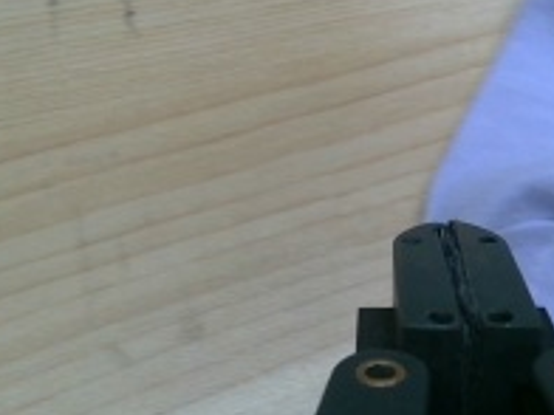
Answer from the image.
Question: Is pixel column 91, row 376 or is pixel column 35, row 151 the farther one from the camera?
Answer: pixel column 35, row 151

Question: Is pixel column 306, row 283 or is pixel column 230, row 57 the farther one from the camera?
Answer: pixel column 230, row 57

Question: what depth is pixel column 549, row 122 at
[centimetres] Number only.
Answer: 15.5

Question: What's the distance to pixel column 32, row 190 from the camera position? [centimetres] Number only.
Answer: 15.9

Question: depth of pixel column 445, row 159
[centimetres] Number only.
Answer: 15.4

